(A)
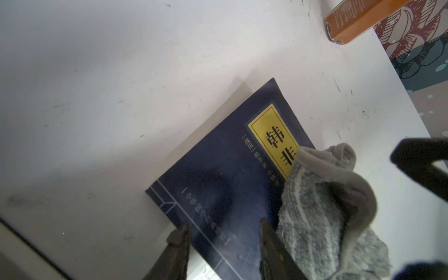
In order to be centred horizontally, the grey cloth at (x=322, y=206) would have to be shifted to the left.
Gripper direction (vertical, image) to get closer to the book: up.
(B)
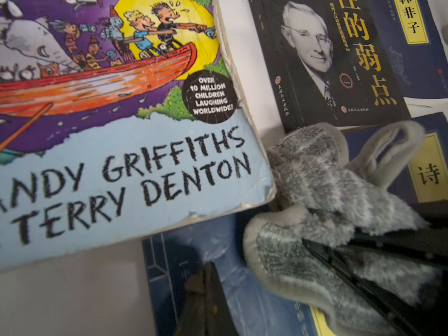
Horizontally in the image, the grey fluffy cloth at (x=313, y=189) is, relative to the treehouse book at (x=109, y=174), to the right.
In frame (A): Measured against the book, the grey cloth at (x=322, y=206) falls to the right in the image.
